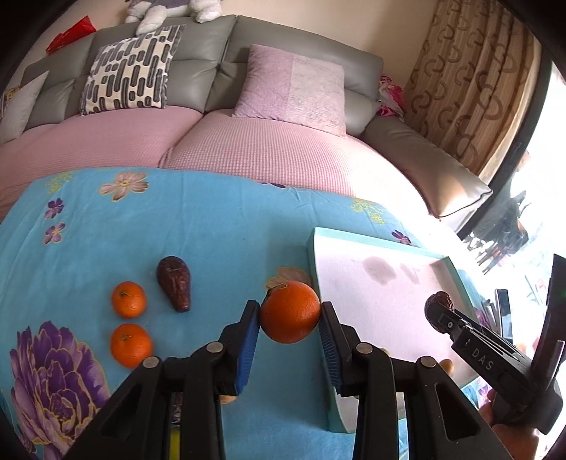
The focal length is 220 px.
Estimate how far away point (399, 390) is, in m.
0.062
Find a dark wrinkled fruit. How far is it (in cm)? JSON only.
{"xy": [173, 275], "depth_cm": 18.2}
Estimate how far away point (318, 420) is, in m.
0.148
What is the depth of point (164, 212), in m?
0.255
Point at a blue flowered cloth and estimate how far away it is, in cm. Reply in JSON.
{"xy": [177, 208], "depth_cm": 26.6}
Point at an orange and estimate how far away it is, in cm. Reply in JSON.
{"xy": [289, 312], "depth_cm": 10.5}
